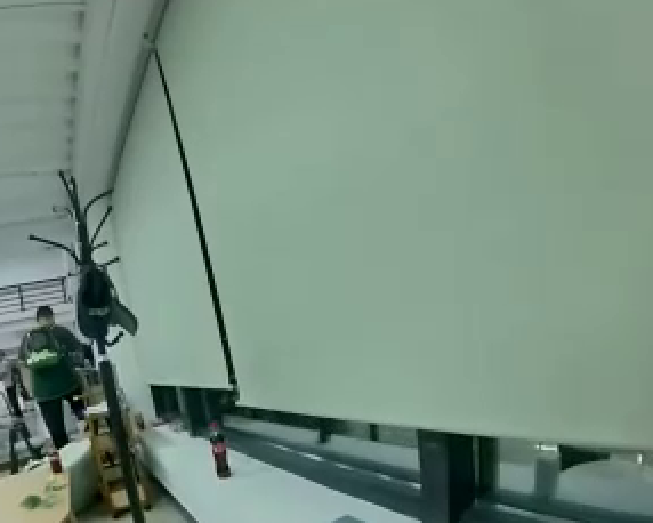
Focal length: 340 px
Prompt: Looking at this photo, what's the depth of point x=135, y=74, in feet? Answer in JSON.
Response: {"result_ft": 6.1}

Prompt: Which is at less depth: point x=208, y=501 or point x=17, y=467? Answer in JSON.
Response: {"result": "point x=208, y=501"}

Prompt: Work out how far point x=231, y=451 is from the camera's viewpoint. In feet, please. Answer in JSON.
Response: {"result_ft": 5.0}

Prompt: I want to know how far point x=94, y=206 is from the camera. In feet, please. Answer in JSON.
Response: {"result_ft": 9.4}

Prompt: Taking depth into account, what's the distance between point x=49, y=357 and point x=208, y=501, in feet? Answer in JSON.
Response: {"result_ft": 7.9}

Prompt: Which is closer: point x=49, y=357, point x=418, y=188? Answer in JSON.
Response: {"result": "point x=418, y=188"}

